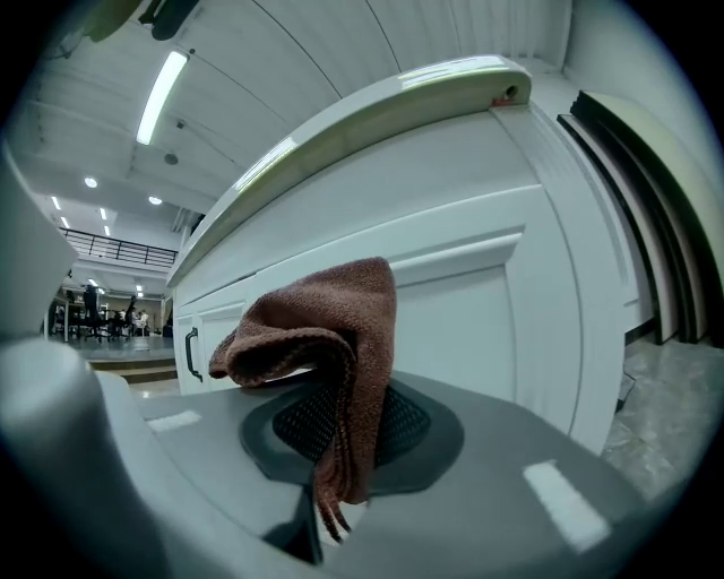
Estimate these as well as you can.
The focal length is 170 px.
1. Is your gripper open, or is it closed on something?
Closed on a brown cloth
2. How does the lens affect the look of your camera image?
It's a wide fisheye view, with straight edges bent into curves and dark corners.
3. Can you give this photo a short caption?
Brown cloth held up by a white cabinet
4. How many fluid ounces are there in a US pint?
16 US fluid ounces
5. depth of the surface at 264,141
The depth of the surface at 264,141 is 1774 millimetres.
